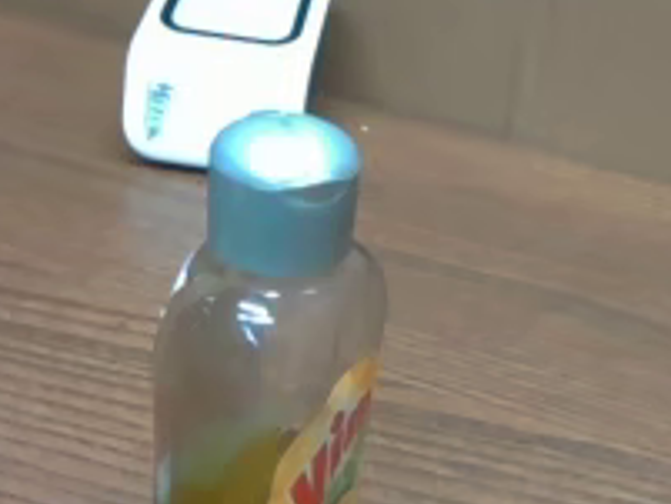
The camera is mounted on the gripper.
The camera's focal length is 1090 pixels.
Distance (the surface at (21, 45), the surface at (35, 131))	5.1 inches.
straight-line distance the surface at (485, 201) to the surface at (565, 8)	5.0 inches.
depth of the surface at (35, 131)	23.8 inches.
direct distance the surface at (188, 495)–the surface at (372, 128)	16.6 inches.
